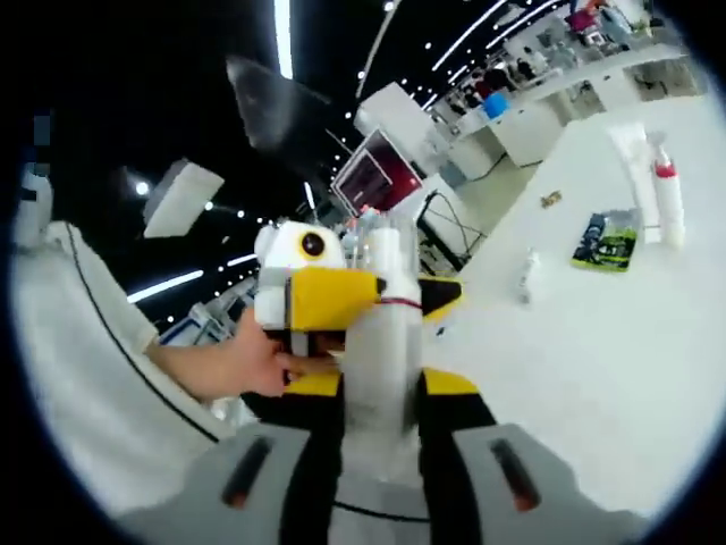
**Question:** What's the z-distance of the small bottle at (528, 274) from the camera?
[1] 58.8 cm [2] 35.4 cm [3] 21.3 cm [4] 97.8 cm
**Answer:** [2] 35.4 cm

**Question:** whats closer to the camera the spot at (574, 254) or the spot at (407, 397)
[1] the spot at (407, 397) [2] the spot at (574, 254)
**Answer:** [1] the spot at (407, 397)

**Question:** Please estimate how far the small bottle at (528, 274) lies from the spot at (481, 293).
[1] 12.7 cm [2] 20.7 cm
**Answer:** [1] 12.7 cm

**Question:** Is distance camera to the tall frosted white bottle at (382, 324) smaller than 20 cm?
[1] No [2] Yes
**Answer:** [2] Yes

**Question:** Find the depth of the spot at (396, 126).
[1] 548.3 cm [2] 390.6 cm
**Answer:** [2] 390.6 cm

